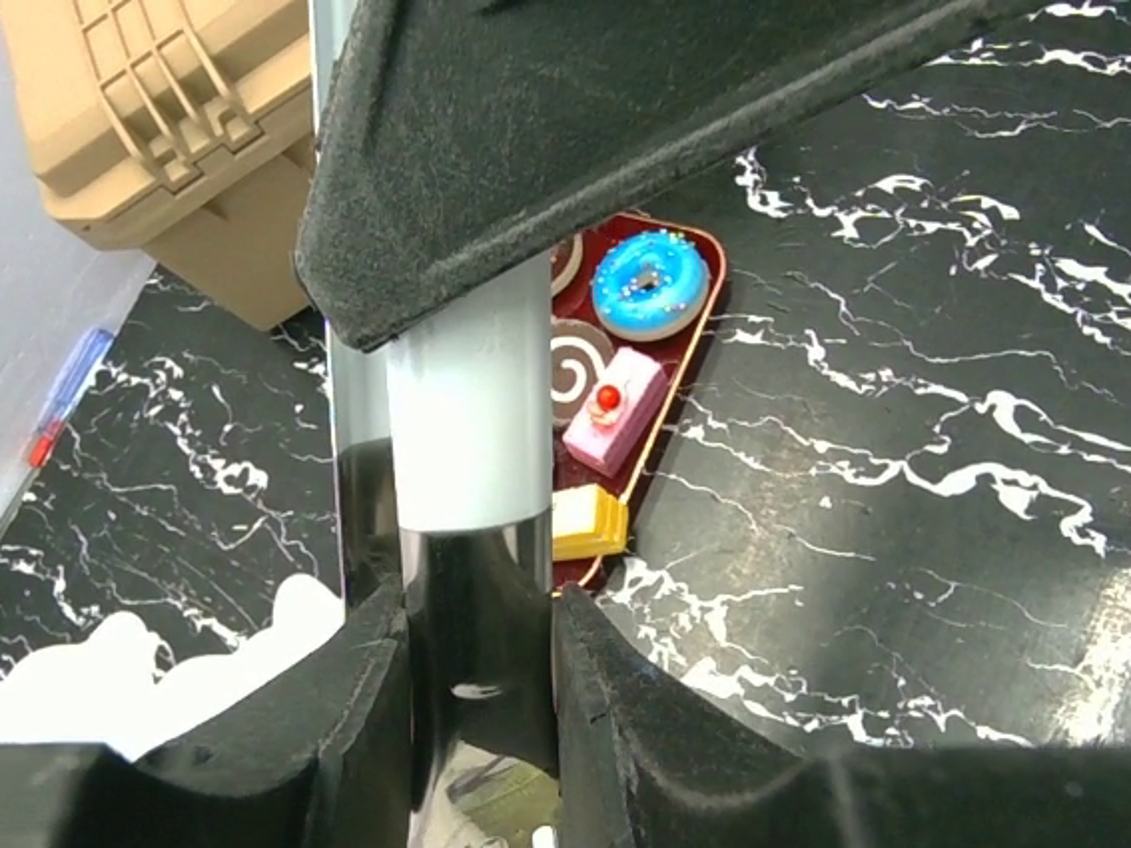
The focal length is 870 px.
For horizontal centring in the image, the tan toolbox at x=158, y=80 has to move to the right.
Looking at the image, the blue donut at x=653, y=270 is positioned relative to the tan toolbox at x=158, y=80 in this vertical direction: down.
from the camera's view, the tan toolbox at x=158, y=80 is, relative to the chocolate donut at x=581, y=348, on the left.
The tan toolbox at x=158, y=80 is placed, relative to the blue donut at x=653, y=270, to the left in this shot.
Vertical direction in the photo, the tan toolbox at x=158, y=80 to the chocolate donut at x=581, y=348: down.
